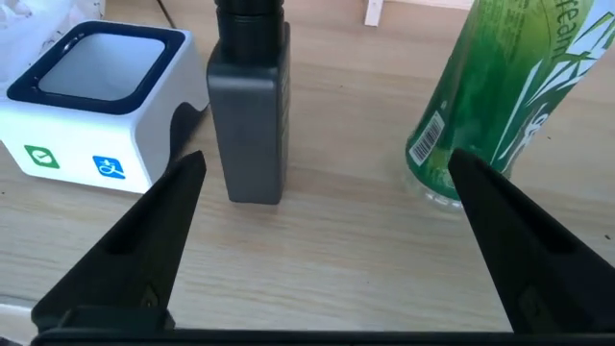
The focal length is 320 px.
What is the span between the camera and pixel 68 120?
0.181 metres

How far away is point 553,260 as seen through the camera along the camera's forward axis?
2.90 inches

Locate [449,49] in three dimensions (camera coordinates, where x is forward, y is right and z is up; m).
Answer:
(0.384, 0.173, 0.151)

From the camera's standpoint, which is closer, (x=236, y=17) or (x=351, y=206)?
(x=236, y=17)

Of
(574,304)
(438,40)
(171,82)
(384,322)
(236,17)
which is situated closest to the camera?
(574,304)

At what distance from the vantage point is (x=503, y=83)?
0.150 m

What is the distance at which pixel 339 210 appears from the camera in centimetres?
22.9

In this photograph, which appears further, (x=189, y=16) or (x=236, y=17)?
(x=189, y=16)

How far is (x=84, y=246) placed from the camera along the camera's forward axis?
204mm

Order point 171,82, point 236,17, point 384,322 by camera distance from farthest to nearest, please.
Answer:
point 171,82, point 384,322, point 236,17

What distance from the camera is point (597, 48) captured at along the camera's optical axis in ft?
0.429

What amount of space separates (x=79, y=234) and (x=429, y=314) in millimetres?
228

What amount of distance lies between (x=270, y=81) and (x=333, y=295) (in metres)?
0.129

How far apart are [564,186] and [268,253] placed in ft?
0.783

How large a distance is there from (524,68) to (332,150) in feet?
0.486

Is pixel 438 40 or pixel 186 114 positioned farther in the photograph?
pixel 438 40

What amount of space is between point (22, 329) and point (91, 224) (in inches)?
2.55

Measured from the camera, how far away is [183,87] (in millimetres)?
228

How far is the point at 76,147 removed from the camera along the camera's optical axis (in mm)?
188

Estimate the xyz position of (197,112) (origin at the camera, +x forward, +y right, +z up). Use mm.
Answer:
(256, -88, 49)

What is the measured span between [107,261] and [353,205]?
17.9 centimetres

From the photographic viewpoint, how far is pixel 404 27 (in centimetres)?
42.0

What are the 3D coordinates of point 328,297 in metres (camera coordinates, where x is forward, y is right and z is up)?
(0.190, 0.013, -0.074)
